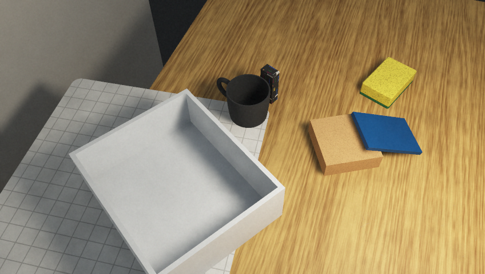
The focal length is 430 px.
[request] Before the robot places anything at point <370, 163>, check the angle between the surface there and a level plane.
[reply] 90°
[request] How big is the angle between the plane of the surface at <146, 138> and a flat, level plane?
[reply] 90°
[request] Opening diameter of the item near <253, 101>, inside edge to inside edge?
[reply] 8.1 centimeters
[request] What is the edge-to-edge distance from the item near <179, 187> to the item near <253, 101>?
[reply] 5.7 centimeters
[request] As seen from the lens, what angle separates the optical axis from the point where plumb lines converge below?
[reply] 37°
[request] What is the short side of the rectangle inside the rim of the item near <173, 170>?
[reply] 22.3 centimeters
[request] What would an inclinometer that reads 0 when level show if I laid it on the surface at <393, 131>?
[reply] 22°
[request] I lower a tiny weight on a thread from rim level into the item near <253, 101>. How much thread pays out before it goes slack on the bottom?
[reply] 6.8 centimeters
